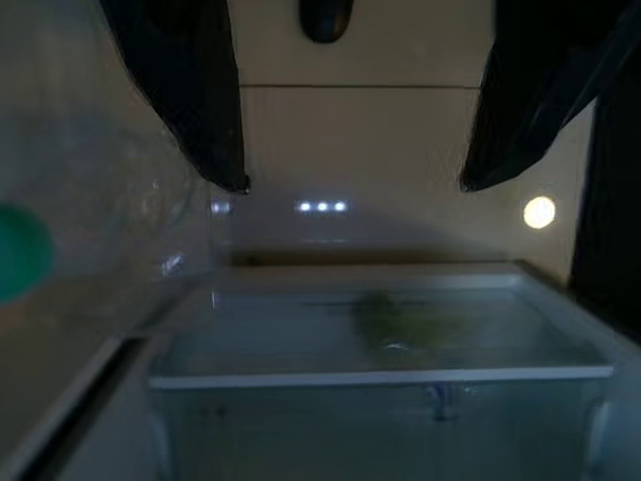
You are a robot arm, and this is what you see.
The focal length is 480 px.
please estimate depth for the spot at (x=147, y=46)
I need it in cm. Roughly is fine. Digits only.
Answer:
7
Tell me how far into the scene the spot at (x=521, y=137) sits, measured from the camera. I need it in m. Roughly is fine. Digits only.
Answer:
0.08
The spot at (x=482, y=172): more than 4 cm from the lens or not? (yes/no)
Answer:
Yes
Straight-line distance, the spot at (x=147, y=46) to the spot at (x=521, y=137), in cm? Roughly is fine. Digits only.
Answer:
6
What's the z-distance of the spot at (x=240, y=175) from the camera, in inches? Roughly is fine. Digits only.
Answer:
4
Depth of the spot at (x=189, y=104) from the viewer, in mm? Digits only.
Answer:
75
